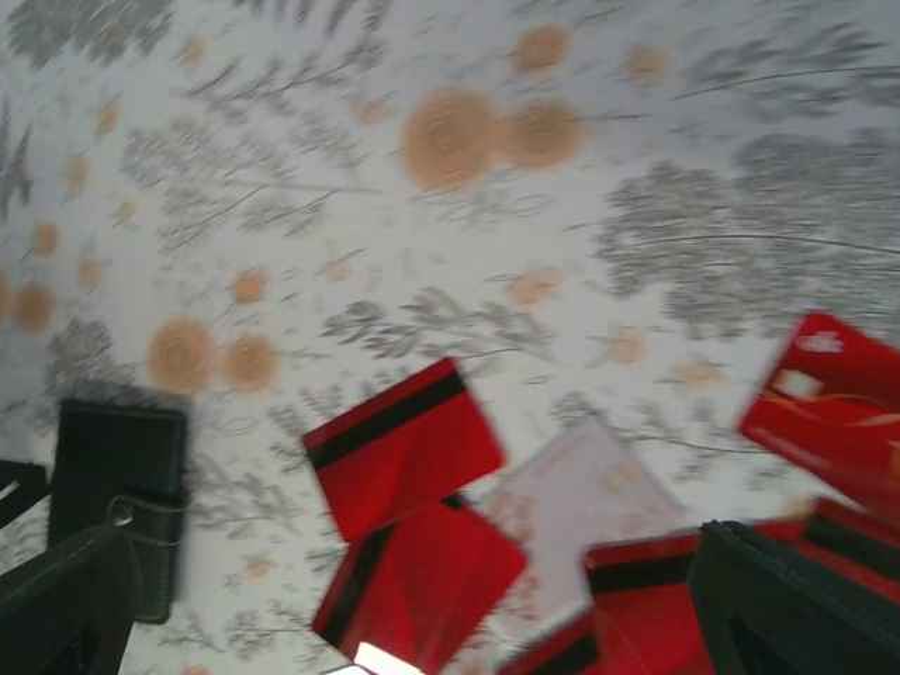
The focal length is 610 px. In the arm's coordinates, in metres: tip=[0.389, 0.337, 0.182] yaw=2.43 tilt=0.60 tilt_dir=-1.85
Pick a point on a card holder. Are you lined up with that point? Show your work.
Card holder: pixel (117, 488)
Going straight down, the gripper lands at: (537, 458)
Error right in the image ≈ -0.207 m
Error up in the image ≈ -0.019 m
Image right, in the arm's axes = (cos(yaw), sin(yaw)) = (cos(2.43), sin(2.43)) = (-0.757, 0.653)
Image up, in the arm's axes = (-sin(yaw), cos(yaw)) = (-0.653, -0.757)
Move = error right · image right + error up · image up = -0.207 · (-0.757, 0.653) + (-0.019) · (-0.653, -0.757) = (0.169, -0.121) m
Target = tip + move = (0.389, 0.337) + (0.169, -0.121) = (0.558, 0.216) m
Distance to move = √(0.169² + (-0.121)²) = 0.208 m
Lined up (within 0.02 m)? 0.208 ≥ 0.02, so no
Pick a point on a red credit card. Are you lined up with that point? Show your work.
Red credit card: pixel (866, 415)
Going straight down, the gripper lands at: (537, 458)
Error right in the image ≈ 0.120 m
Error up in the image ≈ 0.017 m
Image right, in the arm's axes = (cos(yaw), sin(yaw)) = (cos(2.43), sin(2.43)) = (-0.757, 0.653)
Image up, in the arm's axes = (-sin(yaw), cos(yaw)) = (-0.653, -0.757)
Move = error right · image right + error up · image up = 0.120 · (-0.757, 0.653) + 0.017 · (-0.653, -0.757) = (-0.102, 0.065) m
Target = tip + move = (0.389, 0.337) + (-0.102, 0.065) = (0.287, 0.402) m
Distance to move = √((-0.102)² + 0.065²) = 0.121 m
Lined up (within 0.02 m)? 0.121 ≥ 0.02, so no
